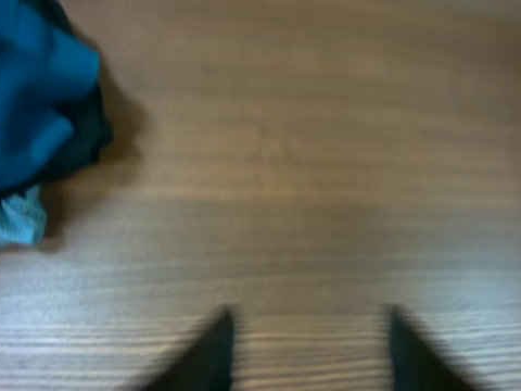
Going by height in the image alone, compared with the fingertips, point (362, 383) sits lower.
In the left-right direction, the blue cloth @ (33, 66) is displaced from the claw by 22 centimetres to the left.
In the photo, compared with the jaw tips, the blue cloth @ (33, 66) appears higher.
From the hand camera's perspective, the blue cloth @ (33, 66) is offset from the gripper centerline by 4 centimetres up.
